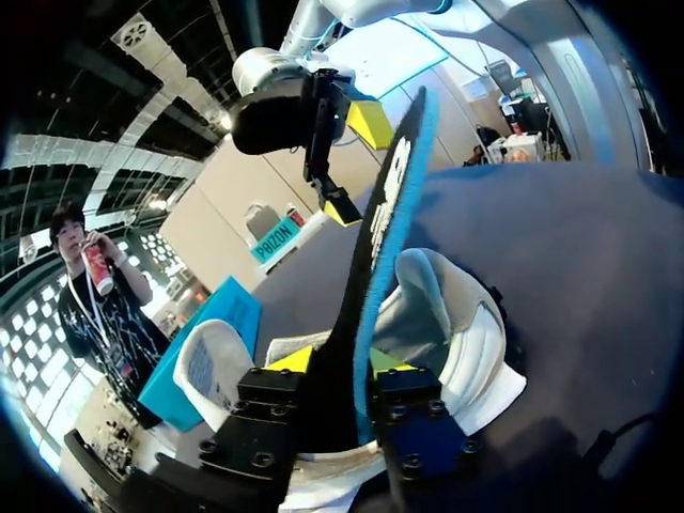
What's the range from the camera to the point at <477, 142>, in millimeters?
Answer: 2111 mm
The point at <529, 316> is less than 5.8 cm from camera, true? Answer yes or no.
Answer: No
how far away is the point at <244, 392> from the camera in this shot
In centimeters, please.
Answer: 6.6 cm
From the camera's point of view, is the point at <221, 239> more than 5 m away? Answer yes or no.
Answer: No
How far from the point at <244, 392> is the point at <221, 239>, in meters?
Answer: 2.497 m
